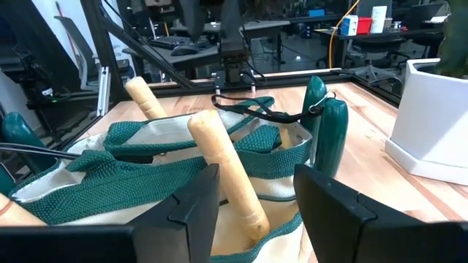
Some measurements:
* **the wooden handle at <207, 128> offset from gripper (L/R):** 2.5 centimeters to the left.
